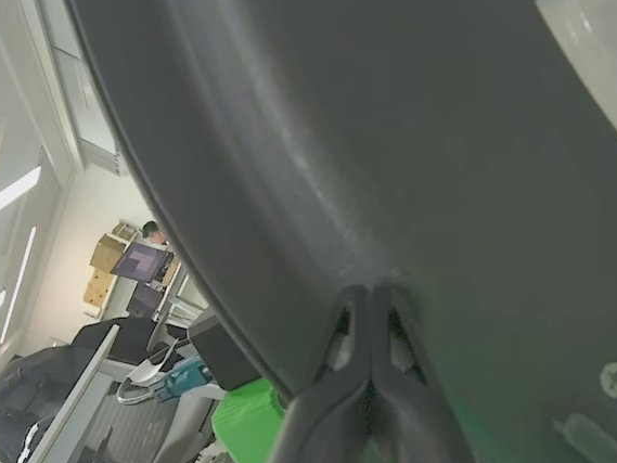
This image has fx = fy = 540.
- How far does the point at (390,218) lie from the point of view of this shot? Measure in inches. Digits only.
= 3.6
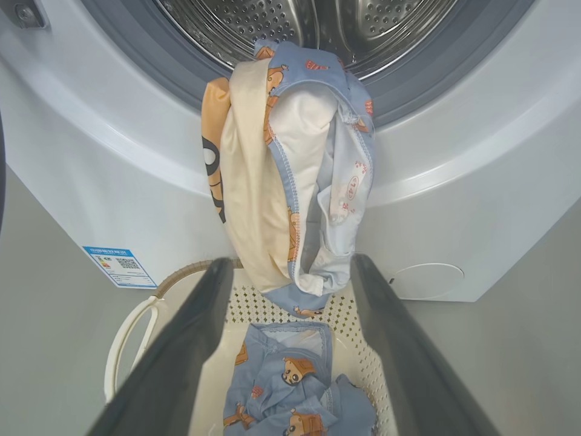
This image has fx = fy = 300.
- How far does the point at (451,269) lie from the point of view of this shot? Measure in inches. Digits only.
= 15.1
